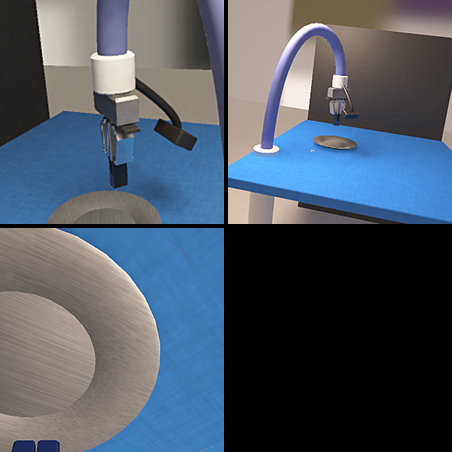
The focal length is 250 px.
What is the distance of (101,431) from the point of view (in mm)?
211

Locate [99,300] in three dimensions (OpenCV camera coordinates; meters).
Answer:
(-0.008, -0.024, 0.154)

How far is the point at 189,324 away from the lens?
0.608 ft

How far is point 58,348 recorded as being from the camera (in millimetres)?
176

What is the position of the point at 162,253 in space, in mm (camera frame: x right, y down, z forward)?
(29, -51, 157)

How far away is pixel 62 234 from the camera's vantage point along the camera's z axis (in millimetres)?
128

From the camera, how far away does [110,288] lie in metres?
0.15

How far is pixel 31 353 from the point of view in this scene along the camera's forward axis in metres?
0.17

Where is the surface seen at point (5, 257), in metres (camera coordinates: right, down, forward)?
(-0.059, -0.046, 0.132)

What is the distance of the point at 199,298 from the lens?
0.18 m

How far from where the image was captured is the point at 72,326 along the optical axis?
16.9cm

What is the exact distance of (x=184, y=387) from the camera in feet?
0.71
